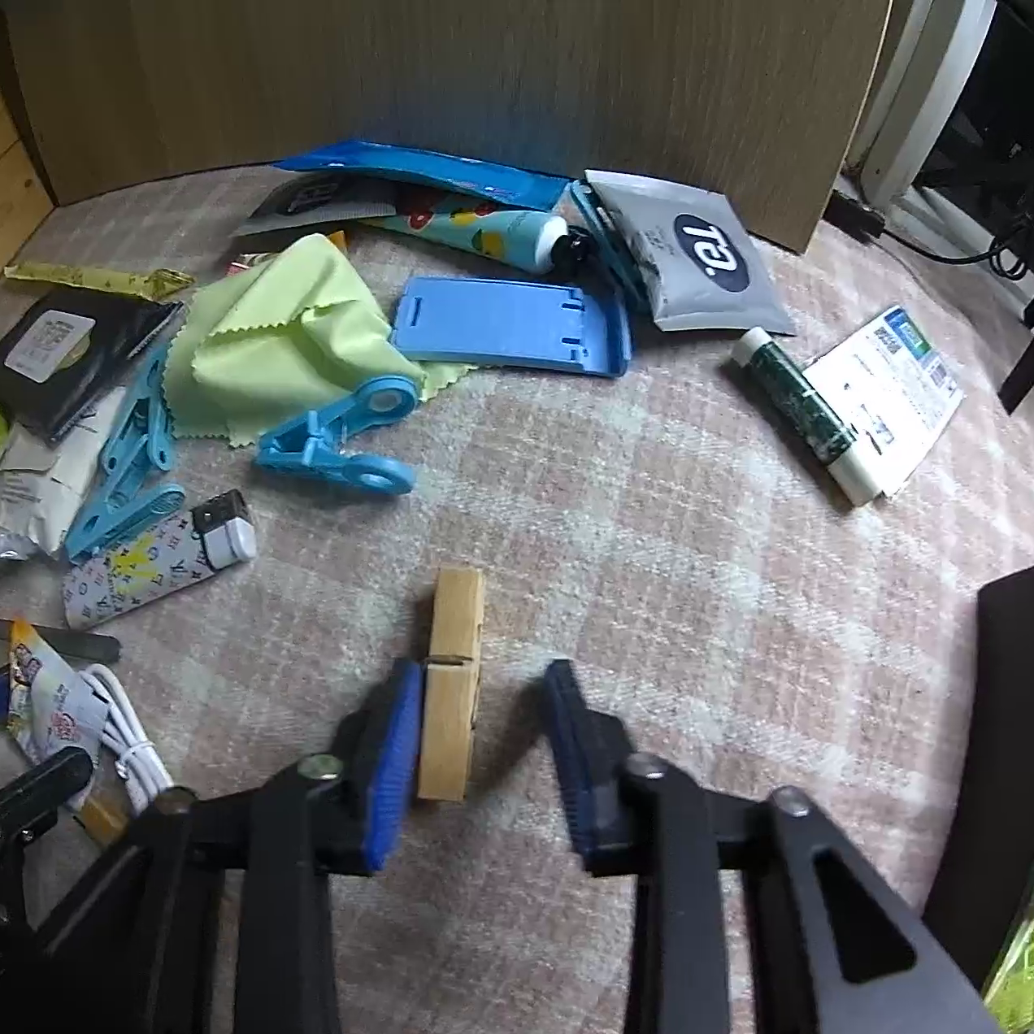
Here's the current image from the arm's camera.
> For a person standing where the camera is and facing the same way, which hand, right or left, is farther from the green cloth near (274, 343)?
right
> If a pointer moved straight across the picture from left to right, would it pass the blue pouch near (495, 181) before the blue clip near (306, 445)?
no
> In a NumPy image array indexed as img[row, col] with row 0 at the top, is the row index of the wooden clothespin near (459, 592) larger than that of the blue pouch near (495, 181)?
yes
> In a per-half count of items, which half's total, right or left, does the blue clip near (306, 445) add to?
left
